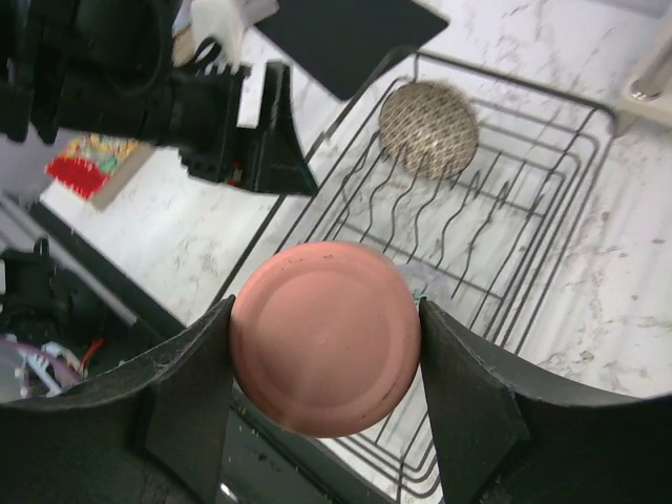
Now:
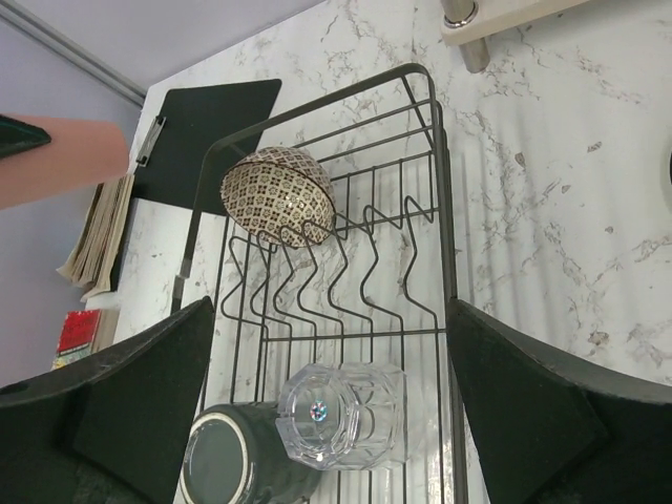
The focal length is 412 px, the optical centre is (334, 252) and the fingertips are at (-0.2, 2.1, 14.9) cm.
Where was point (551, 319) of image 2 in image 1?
[563, 329]
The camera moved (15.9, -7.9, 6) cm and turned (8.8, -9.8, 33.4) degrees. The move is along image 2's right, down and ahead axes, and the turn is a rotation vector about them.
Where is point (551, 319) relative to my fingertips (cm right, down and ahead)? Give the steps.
In image 1: (563, 329)
Lens distortion: small
Corrected for the turn = (563, 329) rotated by (-8.8, 9.8, -33.4) degrees = (692, 223)
Shift in x = 692 - 551 = 141 px
Pixels from centre = 692 - 334 = 358 px
Depth = (focal length · move right - pixels from centre · move ahead) / shift = (412 · 15.9 - 358 · 6) / 141 = (6550.8 - 2148) / 141 = 4402.8 / 141 = 31.2 cm
Right of the camera ≈ 16.7 cm
Down from the camera ≈ 5.1 cm
From the fingertips = (right, down, depth) - fingertips = (16.7, 5.1, 31.2) - (-0.2, 2.1, 14.9) = (16.9, 3.0, 16.3) cm
If I closed now, would that point be between the fingertips? no
